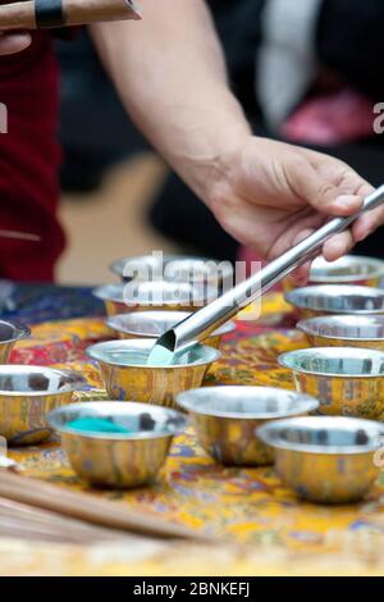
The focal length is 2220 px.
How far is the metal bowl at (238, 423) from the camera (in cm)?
134.6
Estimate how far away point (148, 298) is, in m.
1.683
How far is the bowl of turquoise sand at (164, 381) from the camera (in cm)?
142.5
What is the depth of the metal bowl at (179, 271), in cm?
178.4
